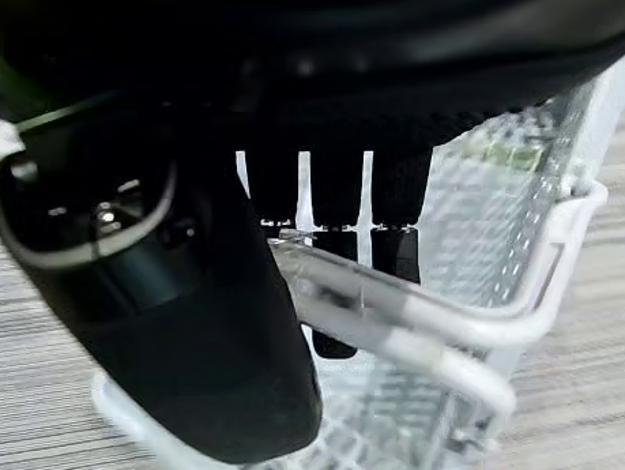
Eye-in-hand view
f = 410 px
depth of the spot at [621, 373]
64.6 cm
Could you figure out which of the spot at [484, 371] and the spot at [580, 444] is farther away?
the spot at [580, 444]
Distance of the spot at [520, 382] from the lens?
63.3 cm
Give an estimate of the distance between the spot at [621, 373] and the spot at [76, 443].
85.1 cm
